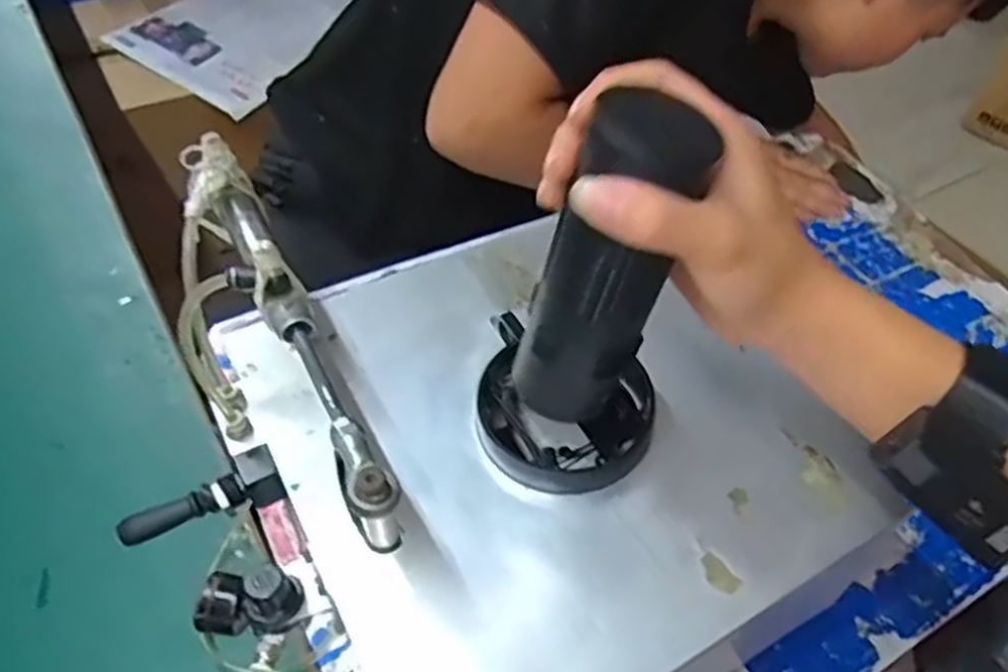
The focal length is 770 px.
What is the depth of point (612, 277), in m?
0.32
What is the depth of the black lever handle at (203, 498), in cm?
45.1
